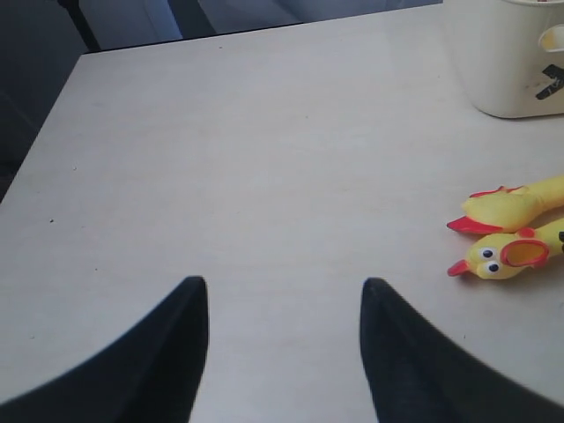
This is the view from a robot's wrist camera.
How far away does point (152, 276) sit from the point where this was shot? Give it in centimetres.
43.7 cm
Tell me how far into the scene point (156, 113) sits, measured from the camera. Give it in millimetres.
598 mm
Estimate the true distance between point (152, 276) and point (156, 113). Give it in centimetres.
25.5 cm
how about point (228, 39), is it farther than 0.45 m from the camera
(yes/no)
Yes
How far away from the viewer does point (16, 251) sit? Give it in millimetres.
489 mm
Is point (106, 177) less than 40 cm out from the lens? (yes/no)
No
